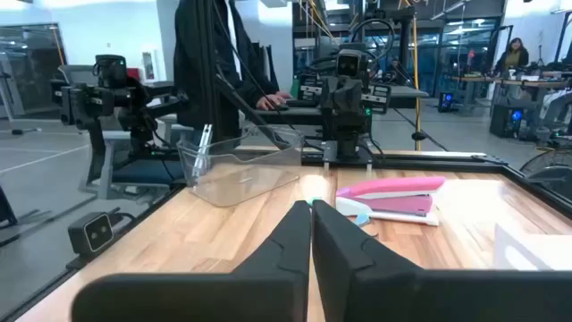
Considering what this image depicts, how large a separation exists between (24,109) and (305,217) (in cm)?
586.3

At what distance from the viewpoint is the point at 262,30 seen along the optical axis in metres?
4.72

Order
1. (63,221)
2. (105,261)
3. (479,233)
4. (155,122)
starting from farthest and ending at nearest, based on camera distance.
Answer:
(63,221)
(155,122)
(479,233)
(105,261)

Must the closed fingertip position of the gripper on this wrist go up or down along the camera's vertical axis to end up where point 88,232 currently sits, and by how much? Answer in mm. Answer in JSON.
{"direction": "down", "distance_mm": 75}

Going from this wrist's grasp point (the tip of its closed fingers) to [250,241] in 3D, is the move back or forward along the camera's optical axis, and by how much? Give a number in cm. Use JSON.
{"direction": "forward", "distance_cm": 33.2}

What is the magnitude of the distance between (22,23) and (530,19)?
24.487 ft

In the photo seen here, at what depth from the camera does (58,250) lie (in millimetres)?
1825

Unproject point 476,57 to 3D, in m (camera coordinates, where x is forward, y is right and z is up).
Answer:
(4.660, 3.144, 1.718)

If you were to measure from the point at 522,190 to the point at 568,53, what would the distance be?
17.890 ft

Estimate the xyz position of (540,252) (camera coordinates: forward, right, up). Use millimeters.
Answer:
(271, 243, -84)

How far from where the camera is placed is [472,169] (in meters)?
0.71

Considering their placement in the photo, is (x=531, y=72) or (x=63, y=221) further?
(x=531, y=72)

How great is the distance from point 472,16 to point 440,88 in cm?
116.0

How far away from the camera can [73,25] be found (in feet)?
14.10

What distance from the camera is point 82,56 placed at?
4.45 meters

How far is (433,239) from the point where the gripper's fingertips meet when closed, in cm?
40.6

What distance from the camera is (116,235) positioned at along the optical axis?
1.456 ft

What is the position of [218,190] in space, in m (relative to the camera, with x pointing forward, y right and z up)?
(0.530, -0.118, -0.048)

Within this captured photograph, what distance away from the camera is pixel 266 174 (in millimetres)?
611

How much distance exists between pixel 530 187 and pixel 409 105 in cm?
66.1

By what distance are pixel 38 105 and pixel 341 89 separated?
5498mm

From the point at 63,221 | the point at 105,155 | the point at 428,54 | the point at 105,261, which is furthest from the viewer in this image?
the point at 428,54

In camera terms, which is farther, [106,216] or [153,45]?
[153,45]

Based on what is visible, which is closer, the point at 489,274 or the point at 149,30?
the point at 489,274

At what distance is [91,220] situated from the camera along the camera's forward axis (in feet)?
1.32

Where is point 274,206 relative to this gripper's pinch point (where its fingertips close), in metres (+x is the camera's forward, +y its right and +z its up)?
(0.444, -0.027, -0.063)

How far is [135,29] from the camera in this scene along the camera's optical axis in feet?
15.11
